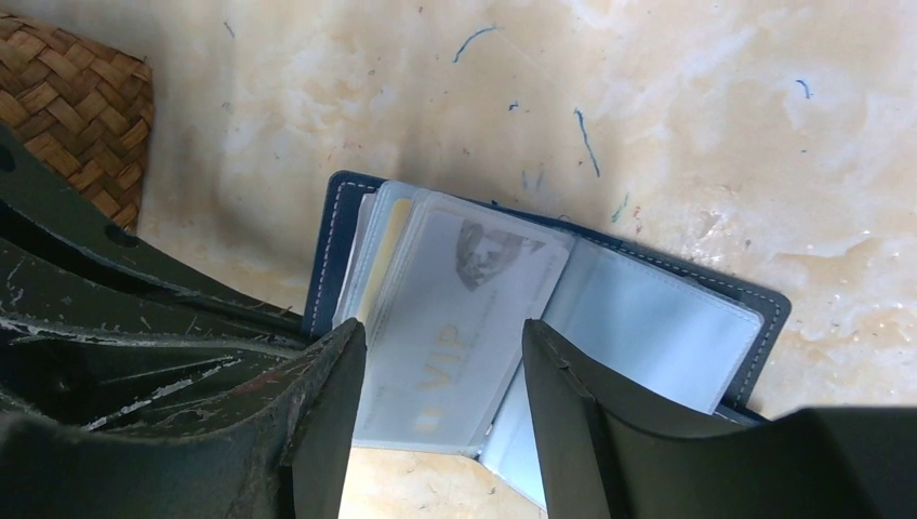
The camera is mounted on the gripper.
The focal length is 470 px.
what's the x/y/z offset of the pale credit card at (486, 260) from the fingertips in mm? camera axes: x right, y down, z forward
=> [13, -21, 1]
